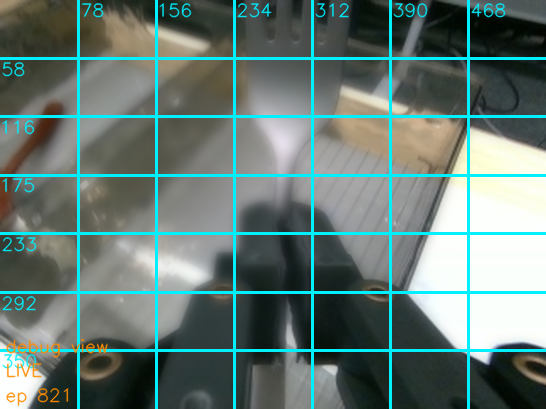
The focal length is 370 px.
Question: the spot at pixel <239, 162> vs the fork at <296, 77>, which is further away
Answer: the spot at pixel <239, 162>

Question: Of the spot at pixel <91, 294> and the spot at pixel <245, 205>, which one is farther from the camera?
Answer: the spot at pixel <245, 205>

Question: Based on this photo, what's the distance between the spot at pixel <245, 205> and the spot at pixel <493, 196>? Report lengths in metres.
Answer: 0.188 metres

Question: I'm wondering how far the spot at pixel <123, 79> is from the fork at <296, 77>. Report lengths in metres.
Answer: 0.314 metres

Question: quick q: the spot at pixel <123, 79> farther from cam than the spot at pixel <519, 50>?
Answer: no

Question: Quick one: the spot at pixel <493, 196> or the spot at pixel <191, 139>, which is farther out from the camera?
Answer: the spot at pixel <493, 196>

